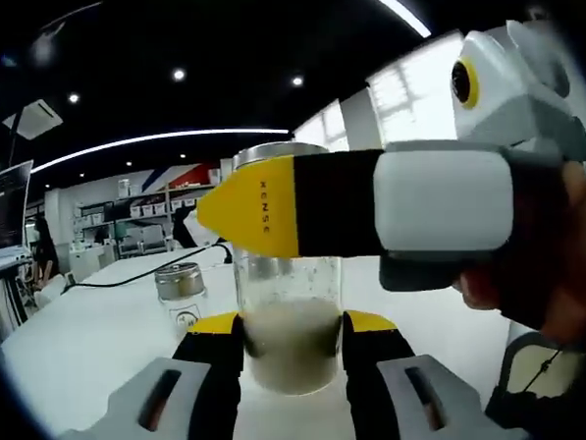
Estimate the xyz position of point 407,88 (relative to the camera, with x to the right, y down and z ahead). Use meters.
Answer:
(1.266, -1.461, 1.693)

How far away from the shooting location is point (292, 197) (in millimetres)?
64

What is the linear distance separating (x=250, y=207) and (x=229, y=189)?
0.039 feet

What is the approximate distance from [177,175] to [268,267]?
4827mm

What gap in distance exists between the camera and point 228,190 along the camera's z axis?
0.241 feet

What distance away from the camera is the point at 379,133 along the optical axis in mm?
2130

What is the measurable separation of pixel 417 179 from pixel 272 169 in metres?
0.044

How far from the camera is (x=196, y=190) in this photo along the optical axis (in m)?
3.721

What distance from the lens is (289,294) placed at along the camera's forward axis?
3.29 inches

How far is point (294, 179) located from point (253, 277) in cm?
4.7

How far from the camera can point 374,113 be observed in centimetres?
212.8

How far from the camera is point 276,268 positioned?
84 mm

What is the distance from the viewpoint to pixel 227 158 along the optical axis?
4346 mm

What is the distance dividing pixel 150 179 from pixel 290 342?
500.2 cm

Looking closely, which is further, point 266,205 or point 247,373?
point 247,373

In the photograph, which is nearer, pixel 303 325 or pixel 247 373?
pixel 303 325

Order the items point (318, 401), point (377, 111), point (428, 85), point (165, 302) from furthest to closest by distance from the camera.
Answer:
point (377, 111), point (428, 85), point (165, 302), point (318, 401)

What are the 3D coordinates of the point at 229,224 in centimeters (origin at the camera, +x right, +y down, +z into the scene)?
(-2.4, 0.2, 7.5)

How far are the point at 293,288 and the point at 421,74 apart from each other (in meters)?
2.554

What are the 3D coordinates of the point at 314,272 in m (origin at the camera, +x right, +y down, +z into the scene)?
(0.009, 0.022, 0.087)

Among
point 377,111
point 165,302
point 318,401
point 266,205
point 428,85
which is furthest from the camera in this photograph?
point 377,111

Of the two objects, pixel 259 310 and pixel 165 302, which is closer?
pixel 259 310

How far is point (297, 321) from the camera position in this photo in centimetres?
8.2
